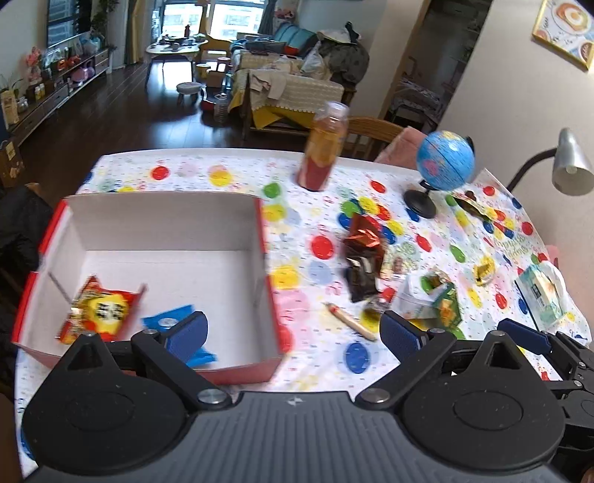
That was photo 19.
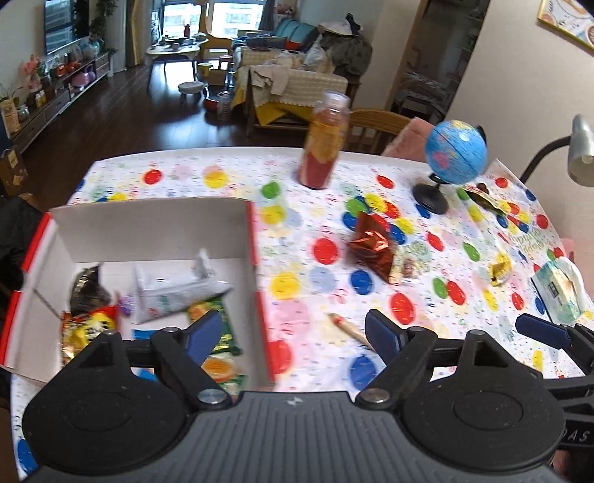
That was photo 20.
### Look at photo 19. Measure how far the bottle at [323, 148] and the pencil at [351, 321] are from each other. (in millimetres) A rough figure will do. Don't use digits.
three hundred twelve millimetres

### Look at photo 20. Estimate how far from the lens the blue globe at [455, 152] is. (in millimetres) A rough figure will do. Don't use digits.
four hundred forty-one millimetres

